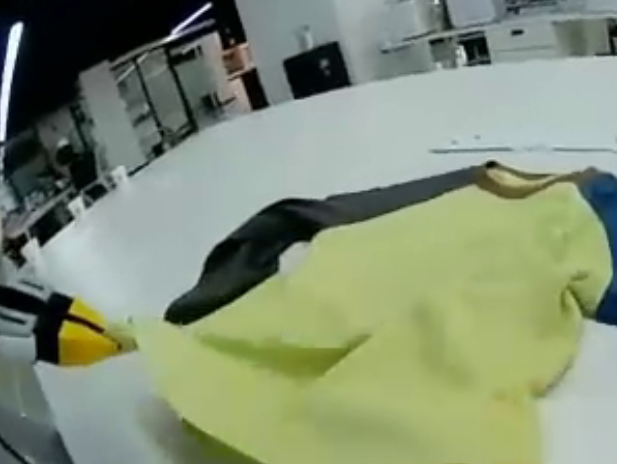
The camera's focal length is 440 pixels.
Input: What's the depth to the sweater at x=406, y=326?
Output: 258 mm.
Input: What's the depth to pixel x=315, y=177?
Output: 686 mm.
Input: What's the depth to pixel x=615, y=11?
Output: 1604 mm.
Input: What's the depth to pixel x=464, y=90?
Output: 853 mm.
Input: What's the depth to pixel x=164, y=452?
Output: 292 mm.
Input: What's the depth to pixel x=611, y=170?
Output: 364 mm.
